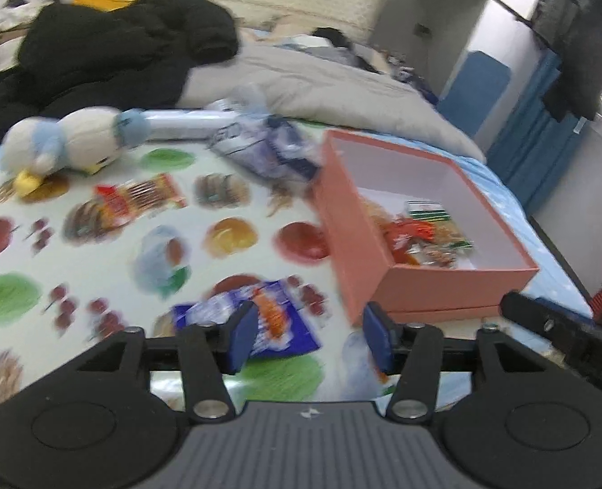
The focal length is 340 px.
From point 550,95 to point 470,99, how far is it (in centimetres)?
57.7

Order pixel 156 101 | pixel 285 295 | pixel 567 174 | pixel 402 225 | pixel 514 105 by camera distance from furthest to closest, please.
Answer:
pixel 514 105
pixel 567 174
pixel 156 101
pixel 402 225
pixel 285 295

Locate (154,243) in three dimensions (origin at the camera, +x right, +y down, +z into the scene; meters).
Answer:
(-0.203, 0.000, 0.435)

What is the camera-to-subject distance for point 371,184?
679 millimetres

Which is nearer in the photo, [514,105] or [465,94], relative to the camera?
[465,94]

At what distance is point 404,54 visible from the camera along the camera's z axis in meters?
1.960

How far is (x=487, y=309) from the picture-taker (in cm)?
48.1

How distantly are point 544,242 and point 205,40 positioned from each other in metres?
2.447

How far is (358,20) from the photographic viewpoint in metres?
1.734

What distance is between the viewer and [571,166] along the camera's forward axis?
1722 mm

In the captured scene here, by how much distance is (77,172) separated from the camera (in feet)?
1.570

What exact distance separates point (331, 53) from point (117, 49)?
3.090 feet

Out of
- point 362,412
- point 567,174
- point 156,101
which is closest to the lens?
point 362,412

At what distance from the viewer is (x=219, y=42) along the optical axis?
2.301 feet

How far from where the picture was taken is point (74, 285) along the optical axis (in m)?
0.343

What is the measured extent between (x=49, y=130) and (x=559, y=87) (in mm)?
1748

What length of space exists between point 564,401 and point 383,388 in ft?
1.149

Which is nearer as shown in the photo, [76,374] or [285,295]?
[76,374]

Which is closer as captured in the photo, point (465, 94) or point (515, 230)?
point (515, 230)

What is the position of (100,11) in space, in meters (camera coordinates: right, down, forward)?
(-0.461, -0.518, 0.519)

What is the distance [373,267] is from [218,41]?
26.67 inches

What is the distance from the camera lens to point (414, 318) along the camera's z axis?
44.1cm

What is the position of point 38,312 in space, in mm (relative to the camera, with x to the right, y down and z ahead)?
(-305, 82, 295)
